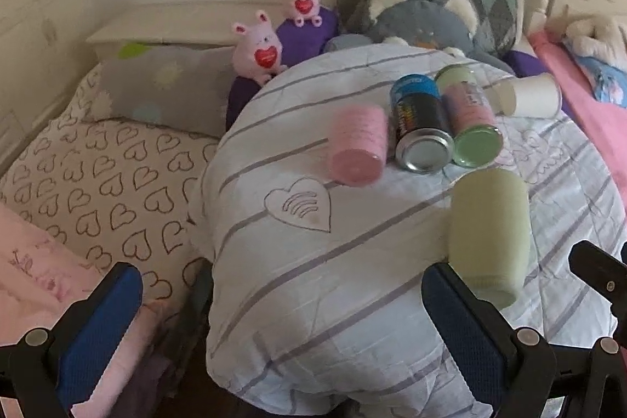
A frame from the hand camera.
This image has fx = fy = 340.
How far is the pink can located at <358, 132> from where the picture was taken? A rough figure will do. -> 12 inches
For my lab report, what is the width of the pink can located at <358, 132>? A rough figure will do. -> 2 inches
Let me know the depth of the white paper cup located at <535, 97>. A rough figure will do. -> 15 inches
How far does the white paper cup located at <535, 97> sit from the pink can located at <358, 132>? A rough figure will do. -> 12 inches
